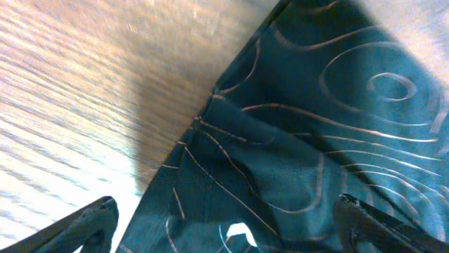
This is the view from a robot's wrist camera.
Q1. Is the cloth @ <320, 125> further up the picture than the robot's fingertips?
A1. Yes.

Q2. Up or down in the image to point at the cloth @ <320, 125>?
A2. It's up.

